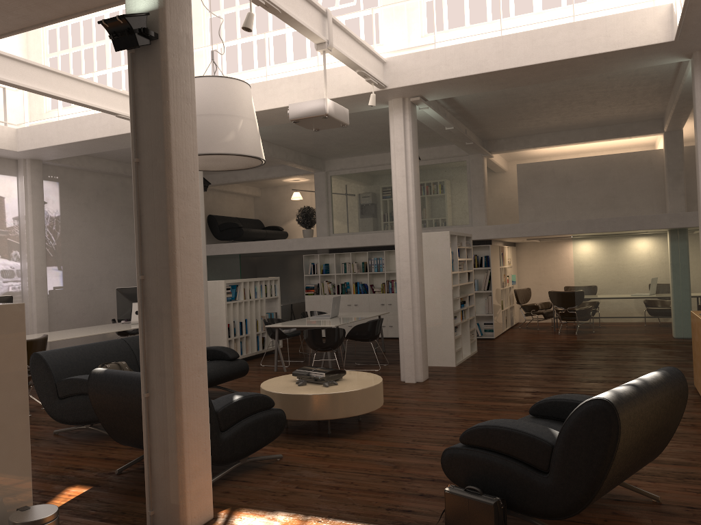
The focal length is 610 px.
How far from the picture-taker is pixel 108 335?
1695 cm

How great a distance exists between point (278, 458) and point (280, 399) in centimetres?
94

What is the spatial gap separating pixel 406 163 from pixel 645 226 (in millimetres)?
6820

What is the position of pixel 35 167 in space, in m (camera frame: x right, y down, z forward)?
(-7.60, -2.28, 14.63)

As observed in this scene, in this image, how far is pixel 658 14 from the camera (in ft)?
27.5

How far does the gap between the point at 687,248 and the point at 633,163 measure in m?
2.69

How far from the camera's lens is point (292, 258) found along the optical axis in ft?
76.7

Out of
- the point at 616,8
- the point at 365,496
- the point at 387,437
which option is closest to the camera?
the point at 365,496

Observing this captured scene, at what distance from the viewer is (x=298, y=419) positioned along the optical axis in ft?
24.0

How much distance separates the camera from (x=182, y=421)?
482 cm

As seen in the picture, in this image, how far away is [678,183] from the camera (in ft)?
47.8

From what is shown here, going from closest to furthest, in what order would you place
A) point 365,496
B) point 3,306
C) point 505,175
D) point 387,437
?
point 3,306, point 365,496, point 387,437, point 505,175

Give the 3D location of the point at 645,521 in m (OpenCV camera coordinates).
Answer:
(2.28, 2.01, 4.69)

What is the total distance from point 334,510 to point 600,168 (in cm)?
1332

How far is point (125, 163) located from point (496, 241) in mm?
10737

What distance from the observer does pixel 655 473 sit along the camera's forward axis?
5.72m

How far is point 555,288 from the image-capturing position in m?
19.5

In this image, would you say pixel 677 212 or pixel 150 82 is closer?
pixel 150 82

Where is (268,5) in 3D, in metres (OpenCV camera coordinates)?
(-0.91, -2.83, 6.69)

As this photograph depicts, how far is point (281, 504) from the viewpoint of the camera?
17.6 feet

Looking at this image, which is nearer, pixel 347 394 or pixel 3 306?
pixel 3 306

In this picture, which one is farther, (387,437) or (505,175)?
(505,175)

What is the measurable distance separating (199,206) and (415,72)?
584 cm
